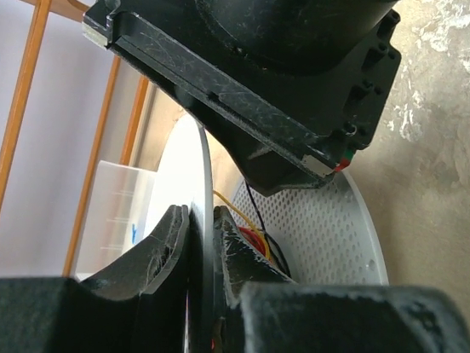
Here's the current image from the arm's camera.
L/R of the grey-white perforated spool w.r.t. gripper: Right
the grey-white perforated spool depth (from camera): 19.0 centimeters
